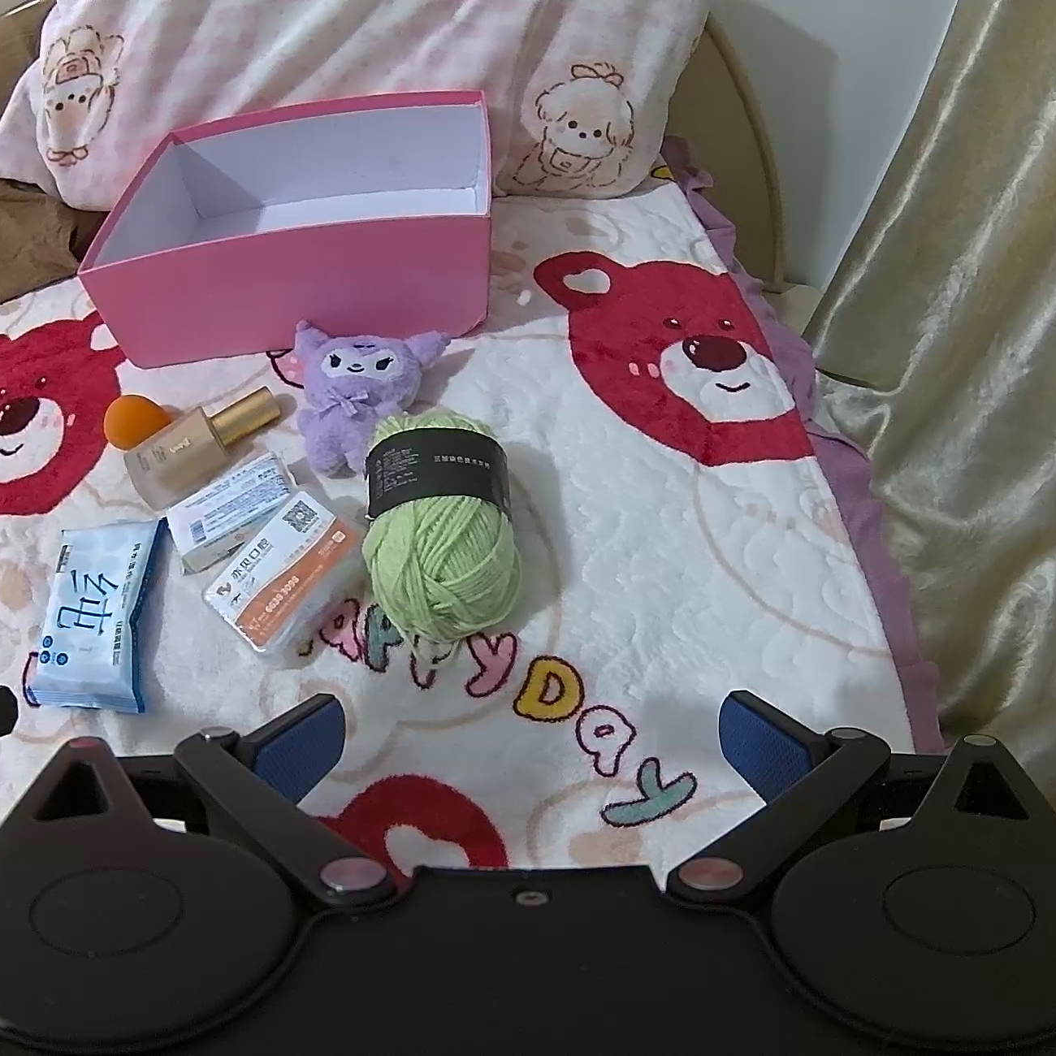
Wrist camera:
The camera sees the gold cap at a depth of 35.3 centimetres.
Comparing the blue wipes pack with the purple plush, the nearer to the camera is the blue wipes pack.
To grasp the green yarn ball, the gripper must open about 7.0 centimetres.
